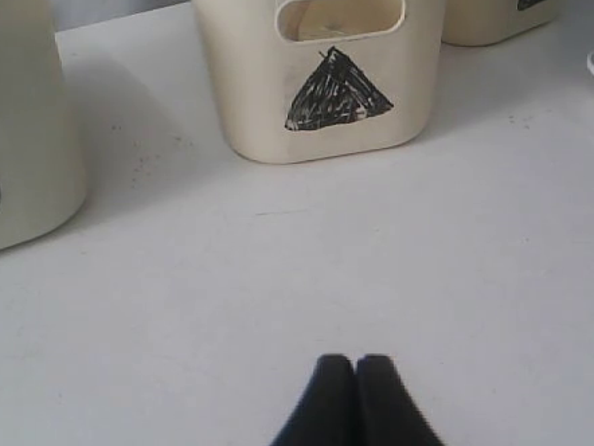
distance from camera to point 126,122:
0.541 metres
point 359,38-point 324,418 closer to camera:
point 324,418
point 550,276 range from camera:
0.358 metres
camera proximity point 523,438 vs point 249,321:
point 523,438
point 567,207 depth value:
0.410 metres
